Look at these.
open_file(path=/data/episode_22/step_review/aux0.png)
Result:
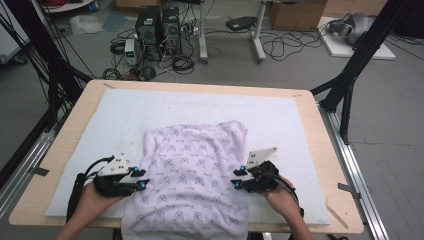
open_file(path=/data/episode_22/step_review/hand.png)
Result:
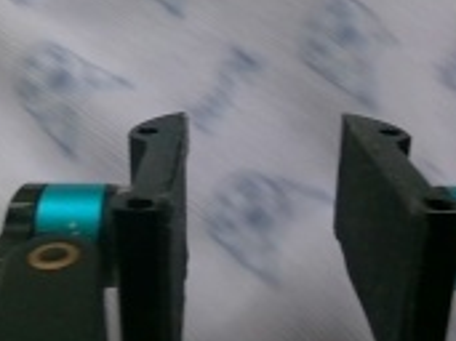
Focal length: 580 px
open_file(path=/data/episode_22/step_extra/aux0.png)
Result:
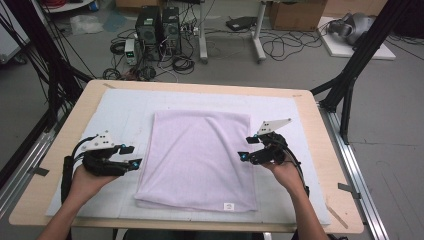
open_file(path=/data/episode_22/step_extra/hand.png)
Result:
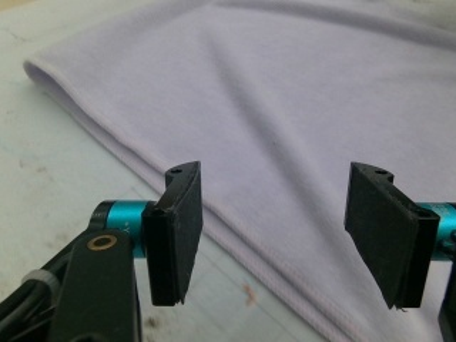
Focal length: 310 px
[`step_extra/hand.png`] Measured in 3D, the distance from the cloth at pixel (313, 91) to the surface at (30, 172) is 0.216 metres.
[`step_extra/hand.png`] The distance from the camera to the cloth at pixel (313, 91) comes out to 0.257 metres.
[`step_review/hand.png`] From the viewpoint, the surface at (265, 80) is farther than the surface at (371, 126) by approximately 0.056 metres.
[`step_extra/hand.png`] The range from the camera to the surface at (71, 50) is 0.274 metres.
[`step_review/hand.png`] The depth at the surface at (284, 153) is 0.150 metres.
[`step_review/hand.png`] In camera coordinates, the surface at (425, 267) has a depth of 0.075 metres.
